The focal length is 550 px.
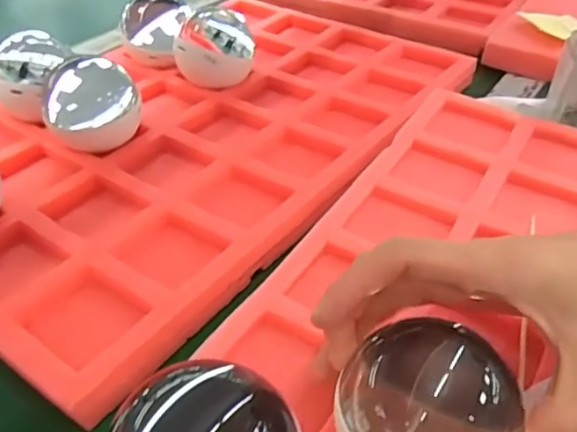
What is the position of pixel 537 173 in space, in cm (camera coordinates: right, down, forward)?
(18.5, -3.1, 40.7)

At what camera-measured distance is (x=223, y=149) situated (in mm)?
458

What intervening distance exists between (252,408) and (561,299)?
0.13m

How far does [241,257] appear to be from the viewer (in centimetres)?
35.7

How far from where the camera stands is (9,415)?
11.98 inches

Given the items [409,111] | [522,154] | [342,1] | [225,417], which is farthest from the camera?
[342,1]

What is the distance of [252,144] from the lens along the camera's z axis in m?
0.46

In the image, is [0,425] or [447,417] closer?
[447,417]

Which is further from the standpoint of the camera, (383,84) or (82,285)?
(383,84)

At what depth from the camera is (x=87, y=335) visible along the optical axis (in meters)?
0.32

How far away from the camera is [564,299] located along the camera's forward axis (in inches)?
8.82

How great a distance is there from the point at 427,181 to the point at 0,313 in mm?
295

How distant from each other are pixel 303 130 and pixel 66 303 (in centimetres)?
23.9

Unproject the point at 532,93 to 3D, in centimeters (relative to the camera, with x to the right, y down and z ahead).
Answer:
(24.9, -12.5, 56.0)

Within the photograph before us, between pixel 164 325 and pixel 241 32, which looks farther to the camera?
pixel 241 32

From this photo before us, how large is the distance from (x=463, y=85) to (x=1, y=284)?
465 millimetres

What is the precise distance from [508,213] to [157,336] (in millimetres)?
245

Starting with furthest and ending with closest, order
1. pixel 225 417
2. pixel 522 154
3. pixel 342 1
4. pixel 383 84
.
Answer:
pixel 342 1 > pixel 383 84 > pixel 522 154 > pixel 225 417

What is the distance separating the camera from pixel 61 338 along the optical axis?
12.34 inches

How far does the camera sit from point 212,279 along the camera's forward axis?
1.123 ft

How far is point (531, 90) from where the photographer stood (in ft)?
1.83

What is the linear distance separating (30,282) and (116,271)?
0.177 feet

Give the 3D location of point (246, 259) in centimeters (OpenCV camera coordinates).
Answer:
(-2.7, 2.8, 36.0)
